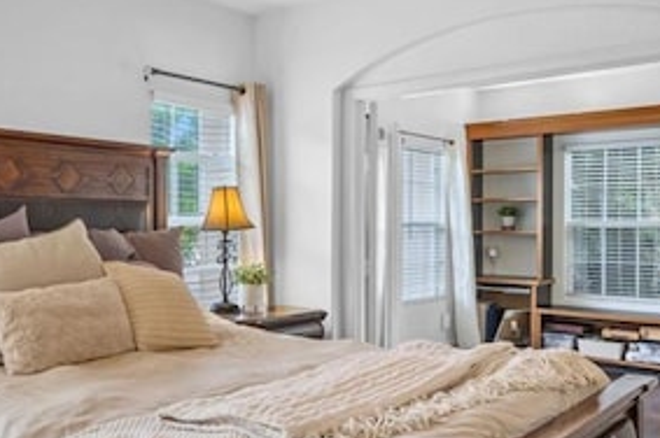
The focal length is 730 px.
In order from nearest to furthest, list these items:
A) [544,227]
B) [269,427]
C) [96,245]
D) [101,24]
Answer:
[269,427] → [96,245] → [101,24] → [544,227]

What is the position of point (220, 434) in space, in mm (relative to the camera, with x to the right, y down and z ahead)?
(-226, 443, 1478)

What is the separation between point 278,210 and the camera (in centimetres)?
486

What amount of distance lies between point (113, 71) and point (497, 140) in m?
4.73

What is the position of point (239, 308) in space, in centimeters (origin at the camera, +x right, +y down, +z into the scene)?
(-54, 53, 427)

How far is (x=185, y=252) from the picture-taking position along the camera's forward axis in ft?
14.3

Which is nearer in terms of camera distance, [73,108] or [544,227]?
[73,108]

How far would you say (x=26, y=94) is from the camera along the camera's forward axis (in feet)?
11.2

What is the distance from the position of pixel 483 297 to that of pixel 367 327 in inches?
122

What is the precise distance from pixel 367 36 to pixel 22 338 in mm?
2970

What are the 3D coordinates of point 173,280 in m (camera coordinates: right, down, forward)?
(-0.63, 0.25, 2.88)

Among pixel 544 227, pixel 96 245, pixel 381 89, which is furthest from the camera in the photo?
pixel 544 227

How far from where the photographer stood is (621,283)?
726cm

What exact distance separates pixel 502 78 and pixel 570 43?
358 mm

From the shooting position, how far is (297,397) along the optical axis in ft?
5.88

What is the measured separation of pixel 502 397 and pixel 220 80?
3.15m

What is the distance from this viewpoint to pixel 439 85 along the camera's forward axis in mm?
4361

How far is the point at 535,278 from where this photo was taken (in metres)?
7.44

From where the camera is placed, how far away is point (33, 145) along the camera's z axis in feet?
10.7

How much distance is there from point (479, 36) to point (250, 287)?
6.15 feet

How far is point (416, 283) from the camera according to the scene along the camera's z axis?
21.0 ft

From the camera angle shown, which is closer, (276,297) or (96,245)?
(96,245)

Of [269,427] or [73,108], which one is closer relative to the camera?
[269,427]
